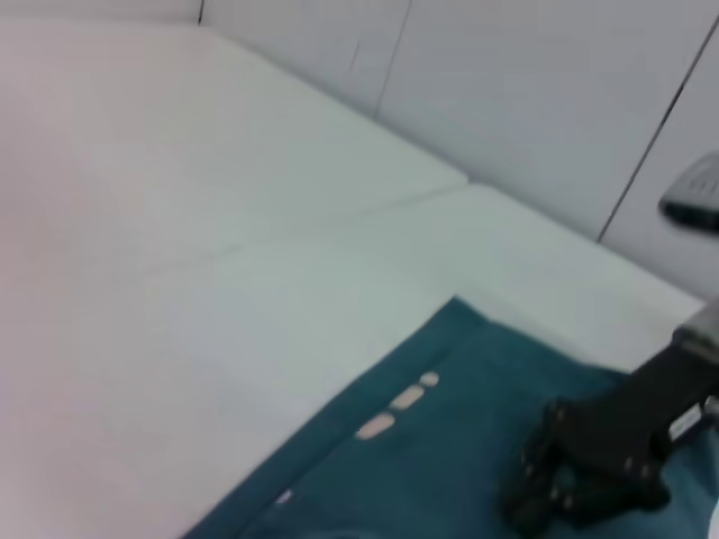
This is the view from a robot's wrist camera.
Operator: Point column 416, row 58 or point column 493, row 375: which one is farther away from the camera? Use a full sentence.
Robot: Ranking point column 416, row 58 and point column 493, row 375 by depth, the farther comes out as point column 416, row 58.
